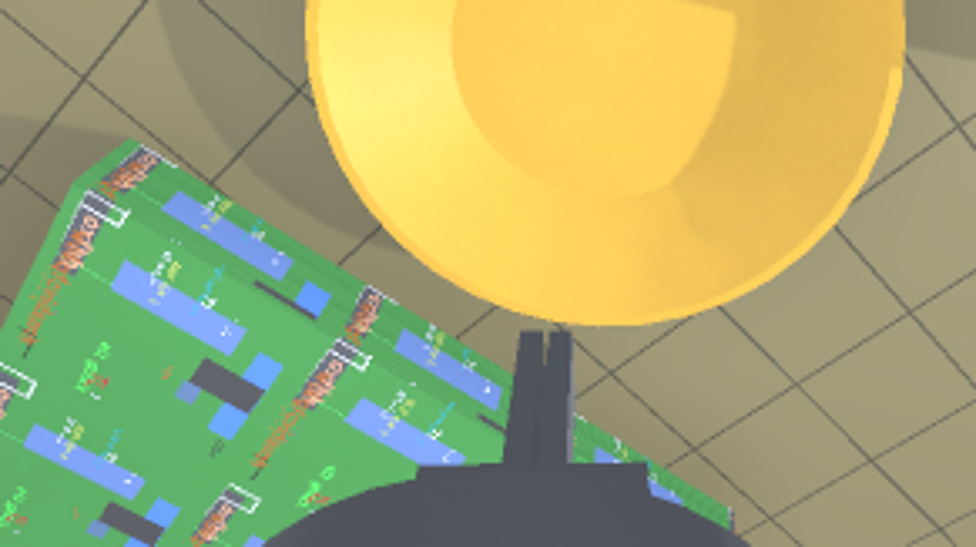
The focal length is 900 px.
In its own camera frame, must the tool tip rise or drop to point straight at the book? down
You're looking through the wrist camera. How would you move to aim straight at the plate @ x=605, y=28? 1 cm right, 3 cm up
Tell me how much farther the gripper must advance to line up with the book. 9 cm
lateral delta fingertips to the book 11 cm left
